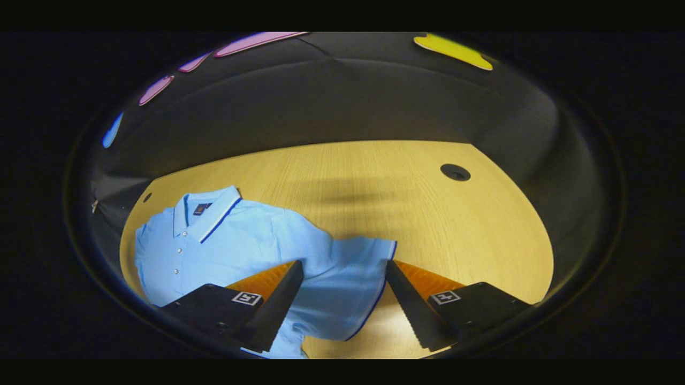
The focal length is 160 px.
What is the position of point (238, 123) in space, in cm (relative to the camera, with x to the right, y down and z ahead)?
(-23.3, -20.6, 25.0)

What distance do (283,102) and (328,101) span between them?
0.089 m

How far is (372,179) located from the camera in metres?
0.246

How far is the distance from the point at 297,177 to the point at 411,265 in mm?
225

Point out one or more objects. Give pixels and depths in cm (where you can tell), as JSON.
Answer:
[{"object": "wooden table", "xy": [428, 214], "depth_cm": 19.7}, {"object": "light blue polo shirt", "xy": [241, 240]}]

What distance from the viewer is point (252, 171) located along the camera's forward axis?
29.4 cm

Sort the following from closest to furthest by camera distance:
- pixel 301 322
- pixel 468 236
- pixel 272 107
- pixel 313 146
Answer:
pixel 301 322, pixel 468 236, pixel 272 107, pixel 313 146

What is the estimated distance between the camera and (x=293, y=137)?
0.320 metres

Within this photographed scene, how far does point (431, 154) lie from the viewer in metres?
0.297

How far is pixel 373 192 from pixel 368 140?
19.2 cm

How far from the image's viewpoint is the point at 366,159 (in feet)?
0.935

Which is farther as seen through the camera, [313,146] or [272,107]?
[313,146]

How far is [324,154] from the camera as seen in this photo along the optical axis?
307 mm

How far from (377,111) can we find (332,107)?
0.092 metres

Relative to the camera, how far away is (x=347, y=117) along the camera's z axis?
28.2cm

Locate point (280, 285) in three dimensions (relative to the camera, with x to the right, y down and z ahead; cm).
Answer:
(-4.5, 6.6, 9.6)

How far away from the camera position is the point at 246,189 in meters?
0.257

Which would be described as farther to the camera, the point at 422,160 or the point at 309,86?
the point at 422,160
